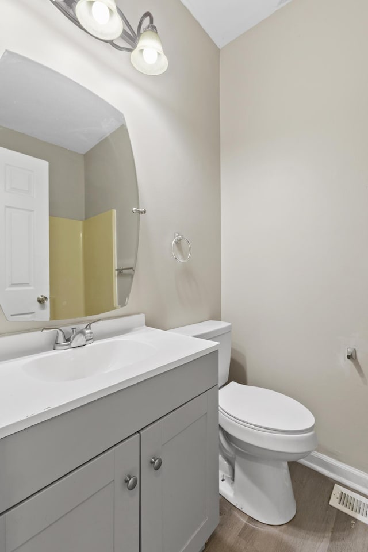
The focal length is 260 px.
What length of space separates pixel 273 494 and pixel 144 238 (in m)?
1.30

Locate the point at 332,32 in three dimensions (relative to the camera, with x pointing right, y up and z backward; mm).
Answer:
(803, 1320, -1412)

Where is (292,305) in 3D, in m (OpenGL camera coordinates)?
(0.64, -0.18, -1.55)

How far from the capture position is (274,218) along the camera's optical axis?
163 cm

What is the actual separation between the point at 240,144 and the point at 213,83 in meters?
0.48

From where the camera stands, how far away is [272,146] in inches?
64.1

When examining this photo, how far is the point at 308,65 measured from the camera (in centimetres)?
149

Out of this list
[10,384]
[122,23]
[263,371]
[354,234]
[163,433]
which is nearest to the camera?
[10,384]

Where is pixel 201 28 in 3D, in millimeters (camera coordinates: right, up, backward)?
(115, 1622, -1707)

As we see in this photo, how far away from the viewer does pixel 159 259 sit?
1404 millimetres

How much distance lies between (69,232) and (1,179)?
0.26 metres

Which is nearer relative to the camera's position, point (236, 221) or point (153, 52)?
point (153, 52)

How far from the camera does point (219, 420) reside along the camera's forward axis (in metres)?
1.24

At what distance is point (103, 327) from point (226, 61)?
202cm

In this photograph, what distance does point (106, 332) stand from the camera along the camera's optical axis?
43.7 inches

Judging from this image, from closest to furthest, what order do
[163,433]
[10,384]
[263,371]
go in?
1. [10,384]
2. [163,433]
3. [263,371]

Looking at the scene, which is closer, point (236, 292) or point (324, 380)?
point (324, 380)

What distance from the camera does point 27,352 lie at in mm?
880

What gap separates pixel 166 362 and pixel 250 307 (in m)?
1.08

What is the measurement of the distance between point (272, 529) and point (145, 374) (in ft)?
3.38

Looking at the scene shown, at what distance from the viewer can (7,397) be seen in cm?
58

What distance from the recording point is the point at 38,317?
0.93 metres

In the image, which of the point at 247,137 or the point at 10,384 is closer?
the point at 10,384
